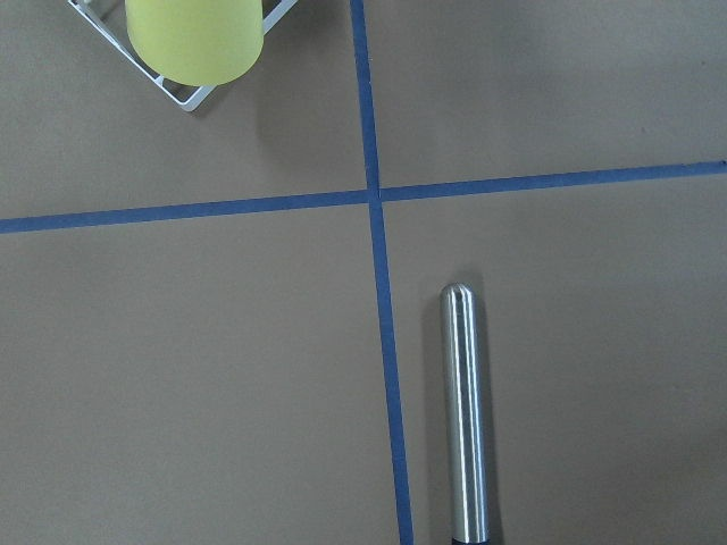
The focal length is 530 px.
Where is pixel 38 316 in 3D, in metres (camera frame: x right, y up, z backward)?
(-0.232, -0.029, -0.376)

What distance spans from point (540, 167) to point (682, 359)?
176mm

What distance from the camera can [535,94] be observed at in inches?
15.52

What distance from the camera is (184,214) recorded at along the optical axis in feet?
1.253

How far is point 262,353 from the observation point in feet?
1.243

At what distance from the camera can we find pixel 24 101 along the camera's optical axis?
38.3 cm

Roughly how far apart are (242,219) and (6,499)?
25.7 cm

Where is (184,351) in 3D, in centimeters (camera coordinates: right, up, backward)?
(-12.8, -5.4, -37.7)

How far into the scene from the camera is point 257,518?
37.3 cm

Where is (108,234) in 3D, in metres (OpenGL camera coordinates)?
(-0.184, 0.030, -0.380)

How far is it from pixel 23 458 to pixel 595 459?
1.339 ft

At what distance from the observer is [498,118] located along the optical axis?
39.2 cm

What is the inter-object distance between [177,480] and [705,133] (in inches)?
18.28

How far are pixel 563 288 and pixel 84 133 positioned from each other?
0.367 meters

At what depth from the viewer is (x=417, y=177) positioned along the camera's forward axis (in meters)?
0.389

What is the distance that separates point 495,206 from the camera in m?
0.389

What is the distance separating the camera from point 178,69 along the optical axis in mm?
293

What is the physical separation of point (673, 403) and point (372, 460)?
224mm
